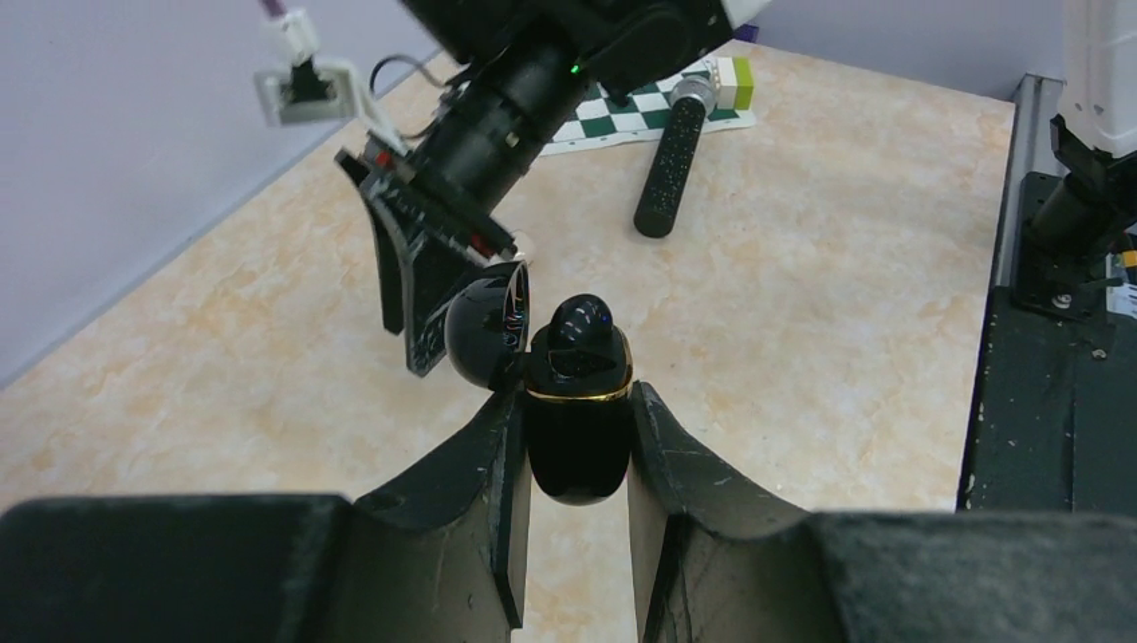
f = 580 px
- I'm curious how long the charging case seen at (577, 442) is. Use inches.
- Roughly 1.9 inches.
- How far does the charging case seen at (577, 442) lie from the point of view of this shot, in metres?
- Roughly 0.113 metres.
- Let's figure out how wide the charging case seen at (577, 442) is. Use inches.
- Roughly 0.8 inches.
